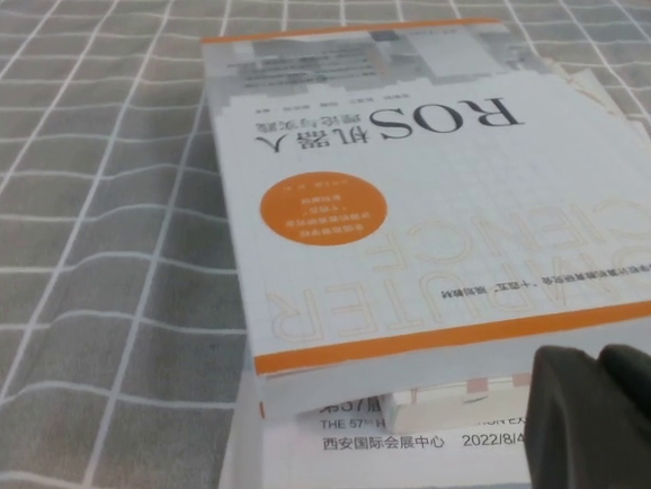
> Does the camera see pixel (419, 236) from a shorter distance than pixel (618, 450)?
nope
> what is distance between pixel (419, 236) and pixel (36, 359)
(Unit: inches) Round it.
6 inches
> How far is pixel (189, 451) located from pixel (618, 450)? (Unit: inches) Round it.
8 inches
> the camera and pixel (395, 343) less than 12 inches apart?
yep
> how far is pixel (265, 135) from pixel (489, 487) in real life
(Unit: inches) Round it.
7 inches
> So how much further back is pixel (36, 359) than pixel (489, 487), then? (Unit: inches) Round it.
2 inches
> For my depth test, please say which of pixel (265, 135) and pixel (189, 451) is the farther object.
pixel (265, 135)
